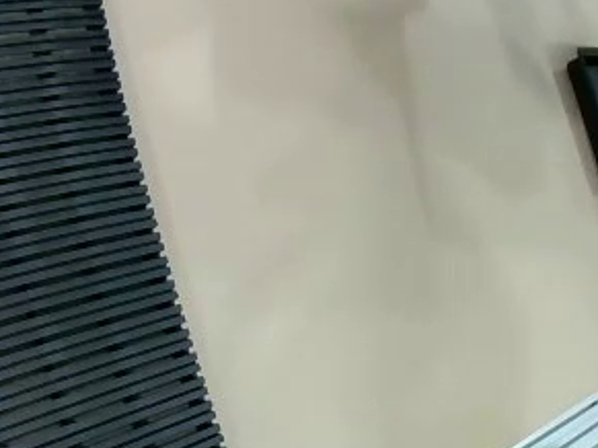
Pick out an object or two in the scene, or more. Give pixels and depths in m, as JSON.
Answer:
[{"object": "black slotted rack", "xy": [17, 227], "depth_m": 0.417}]

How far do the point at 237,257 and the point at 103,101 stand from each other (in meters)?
0.14

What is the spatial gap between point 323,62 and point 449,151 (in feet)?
0.50

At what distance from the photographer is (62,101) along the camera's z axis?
452 mm

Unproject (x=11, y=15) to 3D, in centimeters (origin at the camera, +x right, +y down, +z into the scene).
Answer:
(-18.4, -13.6, 44.3)

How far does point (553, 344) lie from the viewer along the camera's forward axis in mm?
718

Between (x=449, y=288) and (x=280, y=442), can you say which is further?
(x=449, y=288)

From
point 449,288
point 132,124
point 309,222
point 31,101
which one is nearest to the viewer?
point 31,101

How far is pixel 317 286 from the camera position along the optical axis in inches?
22.12

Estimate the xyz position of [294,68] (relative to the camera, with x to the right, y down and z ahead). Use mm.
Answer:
(-5, -127, 602)

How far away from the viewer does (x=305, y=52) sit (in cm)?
61.4

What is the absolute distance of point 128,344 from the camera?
1.437ft

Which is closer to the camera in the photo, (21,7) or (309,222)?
(21,7)

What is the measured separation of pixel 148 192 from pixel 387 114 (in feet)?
0.81

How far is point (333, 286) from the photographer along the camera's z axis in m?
0.57

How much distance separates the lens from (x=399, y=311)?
1.984 ft

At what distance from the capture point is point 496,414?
644 millimetres

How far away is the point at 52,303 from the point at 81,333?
0.98 inches
